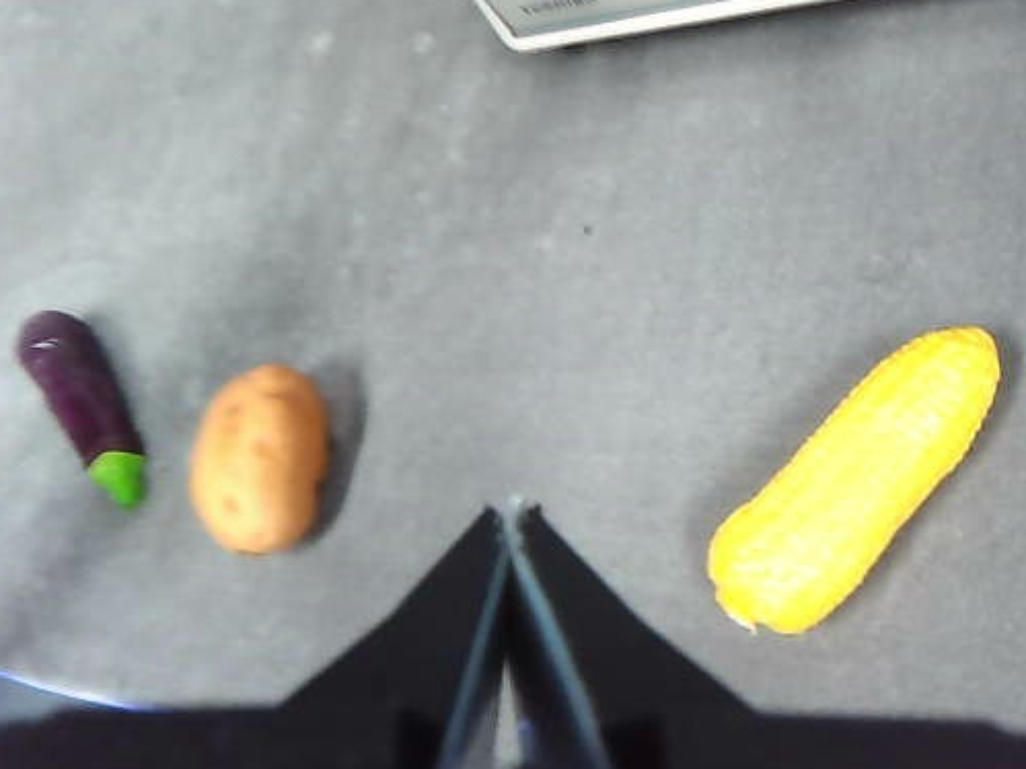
| width of the eggplant in scene | 41 millimetres |
| the eggplant vs the corn cob farther | The eggplant |
| dist the eggplant at (83, 406) to the corn cob at (856, 478) | 428 millimetres |
